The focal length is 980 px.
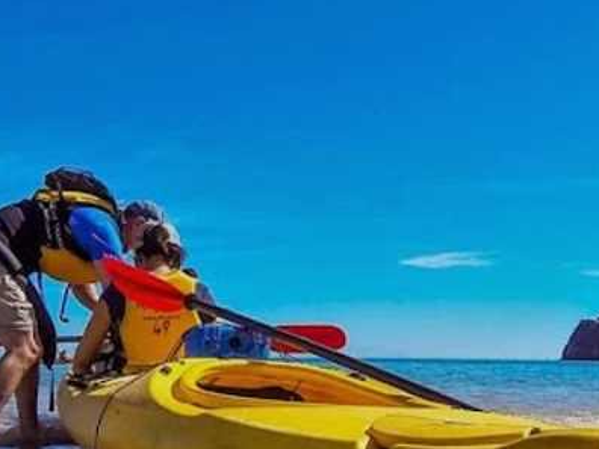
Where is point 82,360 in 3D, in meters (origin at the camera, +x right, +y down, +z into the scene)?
(-1.14, 0.72, 5.24)

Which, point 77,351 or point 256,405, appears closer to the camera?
point 256,405

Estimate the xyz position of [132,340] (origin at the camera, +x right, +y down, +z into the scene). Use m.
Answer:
(-0.84, 0.59, 5.01)

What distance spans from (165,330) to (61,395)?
0.83 meters

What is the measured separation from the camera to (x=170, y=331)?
5068 millimetres

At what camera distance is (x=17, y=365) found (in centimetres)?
584

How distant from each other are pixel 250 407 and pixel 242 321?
1331 millimetres

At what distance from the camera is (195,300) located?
4.72 meters

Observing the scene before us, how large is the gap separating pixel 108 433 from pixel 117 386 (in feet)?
0.86

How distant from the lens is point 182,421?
138 inches

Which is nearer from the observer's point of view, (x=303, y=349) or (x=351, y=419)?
(x=351, y=419)

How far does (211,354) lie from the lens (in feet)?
16.9

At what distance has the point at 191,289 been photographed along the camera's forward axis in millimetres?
4791

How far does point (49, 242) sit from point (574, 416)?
644cm

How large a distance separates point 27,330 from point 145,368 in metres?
1.28

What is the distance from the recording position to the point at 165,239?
16.5ft

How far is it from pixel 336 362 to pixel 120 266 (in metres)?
1.09

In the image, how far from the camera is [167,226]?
17.1ft

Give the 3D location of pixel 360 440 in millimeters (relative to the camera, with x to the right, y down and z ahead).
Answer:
(160, 566, 2541)

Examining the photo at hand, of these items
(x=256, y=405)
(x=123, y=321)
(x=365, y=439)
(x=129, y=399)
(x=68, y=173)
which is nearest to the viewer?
(x=365, y=439)

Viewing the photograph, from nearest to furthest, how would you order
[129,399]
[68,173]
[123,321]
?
[129,399]
[123,321]
[68,173]

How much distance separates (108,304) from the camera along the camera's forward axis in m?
5.05
